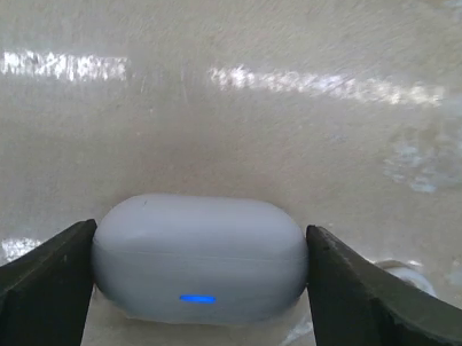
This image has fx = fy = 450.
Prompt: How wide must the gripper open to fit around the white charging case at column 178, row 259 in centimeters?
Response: 3.7

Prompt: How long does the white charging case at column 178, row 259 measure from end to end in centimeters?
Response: 6.2

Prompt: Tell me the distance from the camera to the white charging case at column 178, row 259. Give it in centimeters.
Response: 12.6

